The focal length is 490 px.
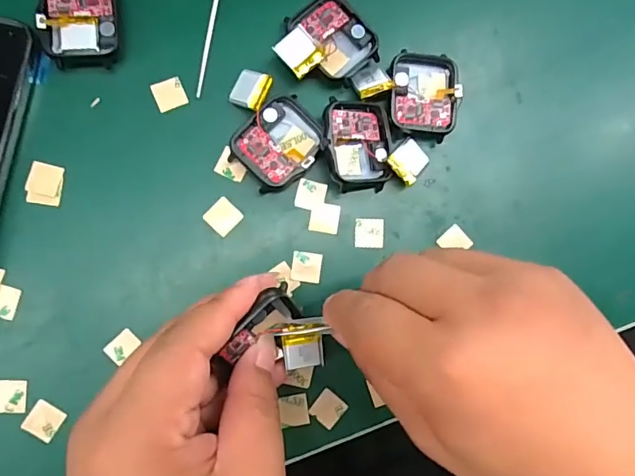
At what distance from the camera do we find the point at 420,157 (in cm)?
26.4

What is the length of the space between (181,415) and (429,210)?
0.165m

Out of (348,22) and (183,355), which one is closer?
(183,355)

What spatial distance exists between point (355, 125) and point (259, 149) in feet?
0.169

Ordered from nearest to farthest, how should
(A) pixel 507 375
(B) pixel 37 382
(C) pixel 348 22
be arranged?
(A) pixel 507 375, (B) pixel 37 382, (C) pixel 348 22

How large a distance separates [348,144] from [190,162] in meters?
0.083

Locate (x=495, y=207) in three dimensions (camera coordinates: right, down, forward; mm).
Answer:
(99, -17, 274)

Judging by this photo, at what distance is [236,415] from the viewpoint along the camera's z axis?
19.9 centimetres

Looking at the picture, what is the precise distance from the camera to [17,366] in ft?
0.786

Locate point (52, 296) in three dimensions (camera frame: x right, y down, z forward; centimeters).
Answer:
(-13.1, 2.9, 24.4)

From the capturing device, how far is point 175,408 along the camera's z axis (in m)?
0.171

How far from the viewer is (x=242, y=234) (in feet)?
0.841

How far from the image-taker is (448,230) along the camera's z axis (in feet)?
0.885

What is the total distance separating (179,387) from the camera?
173mm

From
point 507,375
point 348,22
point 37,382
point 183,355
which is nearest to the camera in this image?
point 507,375

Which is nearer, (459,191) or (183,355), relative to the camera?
(183,355)

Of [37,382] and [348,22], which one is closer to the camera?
[37,382]

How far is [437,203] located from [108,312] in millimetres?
180

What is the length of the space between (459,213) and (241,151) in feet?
0.401

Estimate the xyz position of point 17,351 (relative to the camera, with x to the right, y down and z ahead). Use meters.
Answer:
(-0.145, 0.055, 0.240)

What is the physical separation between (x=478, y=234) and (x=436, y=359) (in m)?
0.130

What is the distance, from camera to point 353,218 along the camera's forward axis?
0.264 m

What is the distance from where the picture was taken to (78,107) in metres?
0.250
